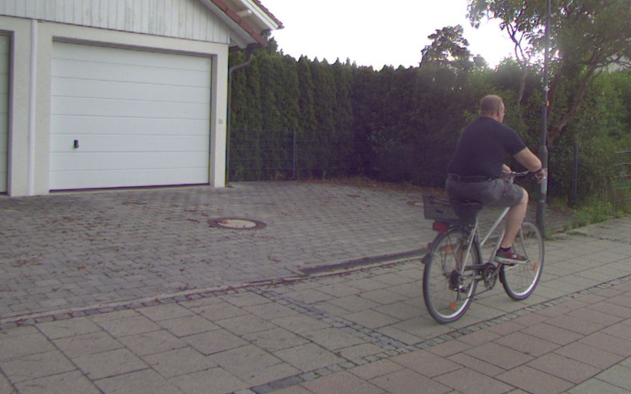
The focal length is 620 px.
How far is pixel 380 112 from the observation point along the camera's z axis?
14739 mm

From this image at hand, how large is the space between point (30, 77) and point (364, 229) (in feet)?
17.2

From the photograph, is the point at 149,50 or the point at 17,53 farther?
the point at 149,50

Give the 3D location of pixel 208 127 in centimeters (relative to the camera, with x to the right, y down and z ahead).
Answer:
(-192, -120, 1097)

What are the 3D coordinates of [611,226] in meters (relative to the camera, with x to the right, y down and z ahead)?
(4.36, 0.40, 9.28)

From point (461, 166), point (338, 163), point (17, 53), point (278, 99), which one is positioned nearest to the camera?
point (461, 166)

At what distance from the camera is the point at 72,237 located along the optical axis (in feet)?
21.6

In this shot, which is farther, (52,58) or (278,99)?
(278,99)

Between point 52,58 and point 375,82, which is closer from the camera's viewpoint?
point 52,58

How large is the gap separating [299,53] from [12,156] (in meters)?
7.17

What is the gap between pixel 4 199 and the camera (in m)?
8.48

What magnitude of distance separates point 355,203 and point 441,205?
226 inches

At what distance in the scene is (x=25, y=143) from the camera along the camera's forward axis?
28.9 ft

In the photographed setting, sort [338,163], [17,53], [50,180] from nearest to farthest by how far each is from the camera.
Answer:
[17,53], [50,180], [338,163]

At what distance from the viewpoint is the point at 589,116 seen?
12.2 m

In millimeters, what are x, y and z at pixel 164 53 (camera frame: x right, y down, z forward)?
(-2561, -2345, 10276)

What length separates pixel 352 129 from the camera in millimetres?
15174

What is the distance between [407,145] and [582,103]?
3.90 m

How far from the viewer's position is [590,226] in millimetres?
9262

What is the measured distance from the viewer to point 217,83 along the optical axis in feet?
35.6

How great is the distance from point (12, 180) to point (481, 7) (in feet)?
29.5

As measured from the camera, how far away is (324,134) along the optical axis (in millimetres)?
14425

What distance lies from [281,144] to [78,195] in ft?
17.9
